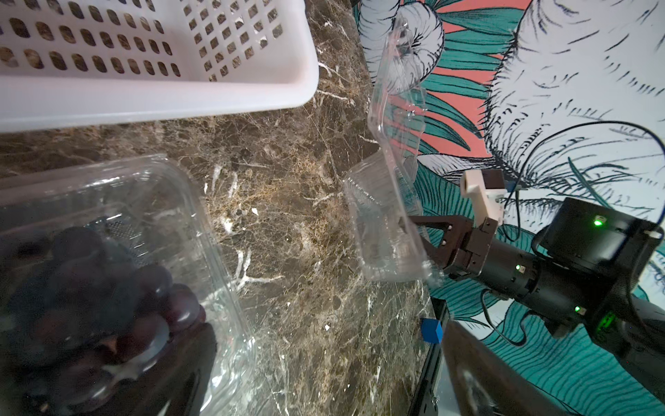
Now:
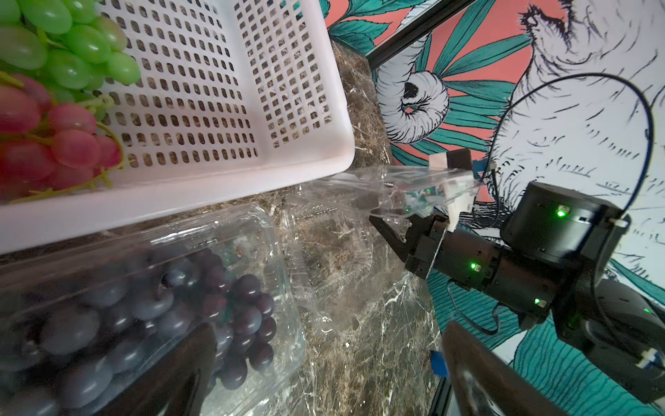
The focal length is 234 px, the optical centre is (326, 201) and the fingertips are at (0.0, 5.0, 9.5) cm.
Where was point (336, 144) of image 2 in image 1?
[291, 67]
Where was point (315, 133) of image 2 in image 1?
[261, 55]
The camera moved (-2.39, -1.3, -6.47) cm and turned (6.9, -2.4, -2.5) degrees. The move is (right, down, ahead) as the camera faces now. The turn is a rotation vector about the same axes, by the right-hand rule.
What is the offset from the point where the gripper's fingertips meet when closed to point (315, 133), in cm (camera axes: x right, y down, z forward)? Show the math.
Match in image 1: (261, 55)
Lens distortion: small
Corrected for the turn = (261, 55) rotated by (-6.9, 2.4, 2.5) degrees = (281, 91)
Parallax in y = 91 − 133 = -42 px
Pixels from centre = 91 − 201 = -110 px
Depth = (focal length × move down − pixels from centre × move ahead) / parallax = (234 × (-1.3) − (-110) × (-6.47)) / (-42) = (-304.2 − 711.7) / (-42) = -1015.9 / (-42) = 24.2 cm
Right of the camera ≈ -1.2 cm
Down from the camera ≈ -6.6 cm
Offset = (right, down, depth) − fingertips = (-1.2, -6.6, 24.2) − (0.0, 5.0, 9.5) = (-1.2, -11.6, 14.7) cm
Is that point where the fingertips would close? no
